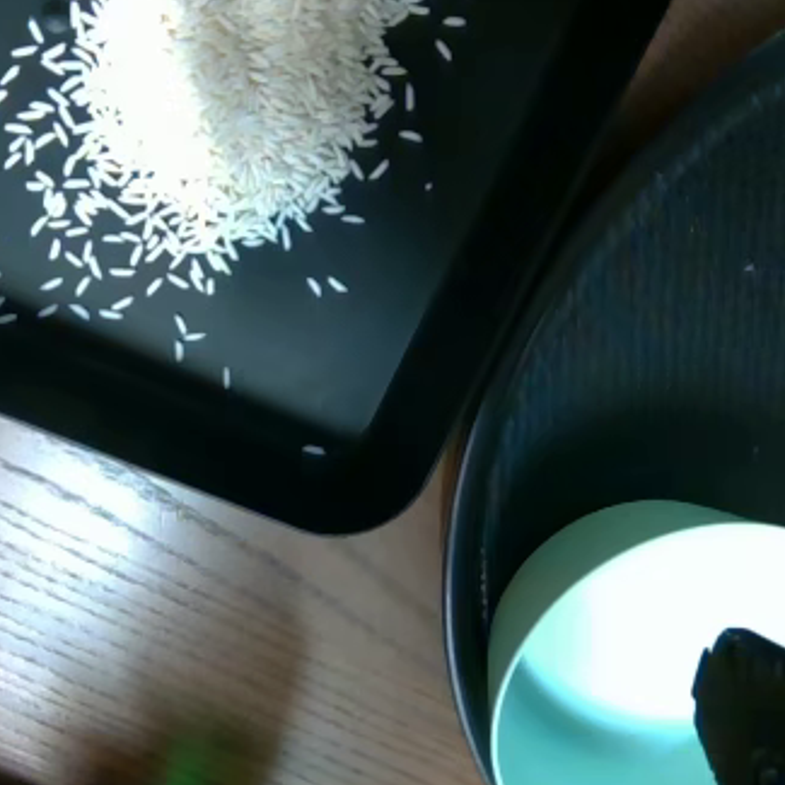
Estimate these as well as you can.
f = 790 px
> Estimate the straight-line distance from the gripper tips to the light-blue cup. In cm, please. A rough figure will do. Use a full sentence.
The distance from the fingertips to the light-blue cup is 20 cm.
